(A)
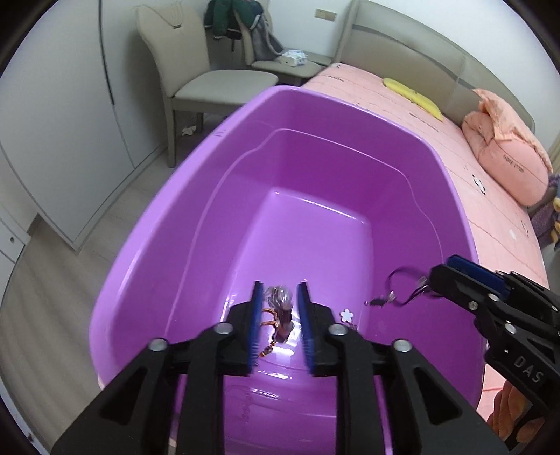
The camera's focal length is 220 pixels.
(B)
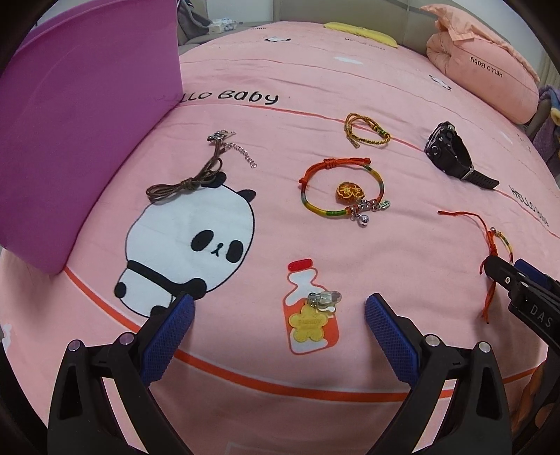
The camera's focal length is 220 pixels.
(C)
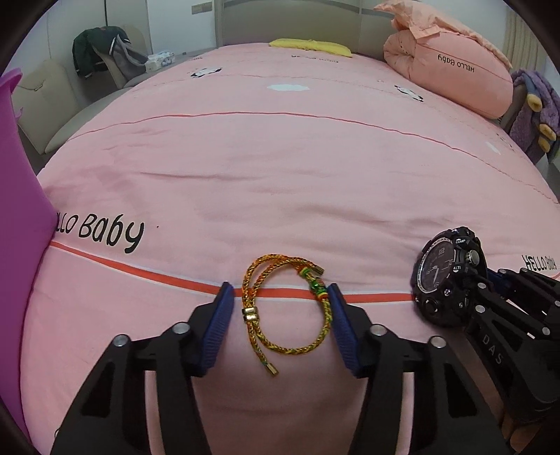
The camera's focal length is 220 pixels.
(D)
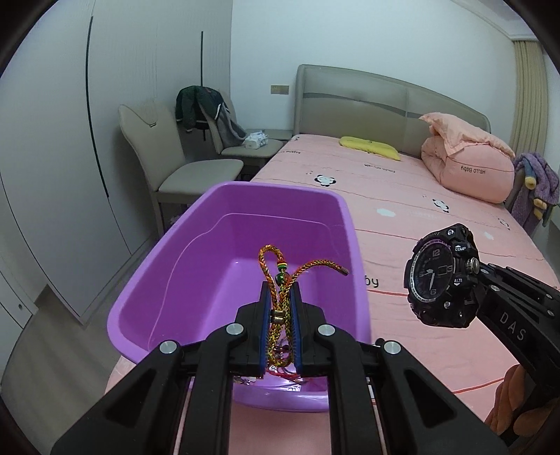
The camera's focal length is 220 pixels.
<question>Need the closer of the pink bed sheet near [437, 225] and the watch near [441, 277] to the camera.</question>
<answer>The nearer one is the watch.</answer>
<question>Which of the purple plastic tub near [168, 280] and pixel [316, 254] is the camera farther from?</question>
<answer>Pixel [316, 254] is the farther one.</answer>
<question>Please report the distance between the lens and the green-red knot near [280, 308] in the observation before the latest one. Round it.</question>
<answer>It's roughly 4in from the lens.</answer>
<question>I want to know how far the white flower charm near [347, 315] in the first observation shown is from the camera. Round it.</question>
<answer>The depth is 11in.</answer>
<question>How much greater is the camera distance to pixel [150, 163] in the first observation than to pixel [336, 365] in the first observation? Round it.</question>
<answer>Roughly 37in.</answer>
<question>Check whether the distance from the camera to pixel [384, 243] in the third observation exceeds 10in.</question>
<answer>No</answer>
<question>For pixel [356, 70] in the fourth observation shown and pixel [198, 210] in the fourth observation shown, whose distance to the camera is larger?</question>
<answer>The farther one is pixel [356, 70] in the fourth observation shown.</answer>
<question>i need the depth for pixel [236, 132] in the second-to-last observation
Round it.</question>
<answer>Roughly 9in.</answer>
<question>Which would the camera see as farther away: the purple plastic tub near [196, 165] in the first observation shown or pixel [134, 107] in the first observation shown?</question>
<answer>Pixel [134, 107] in the first observation shown sits farther back.</answer>
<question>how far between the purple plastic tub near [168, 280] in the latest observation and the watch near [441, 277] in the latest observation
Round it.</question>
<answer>About 11in apart.</answer>
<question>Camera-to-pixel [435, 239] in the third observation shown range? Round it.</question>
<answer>I'd estimate 5in.</answer>
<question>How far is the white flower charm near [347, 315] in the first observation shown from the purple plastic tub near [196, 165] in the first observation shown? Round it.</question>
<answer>I'd say 10in.</answer>
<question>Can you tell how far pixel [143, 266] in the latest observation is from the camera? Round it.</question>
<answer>About 8in from the camera.</answer>
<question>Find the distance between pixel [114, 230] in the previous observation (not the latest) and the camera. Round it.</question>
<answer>It's roughly 5in from the lens.</answer>
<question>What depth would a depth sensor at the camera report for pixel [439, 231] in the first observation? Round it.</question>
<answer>Close to 7in.</answer>
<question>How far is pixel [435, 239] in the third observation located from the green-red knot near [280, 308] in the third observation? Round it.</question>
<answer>Close to 4in.</answer>
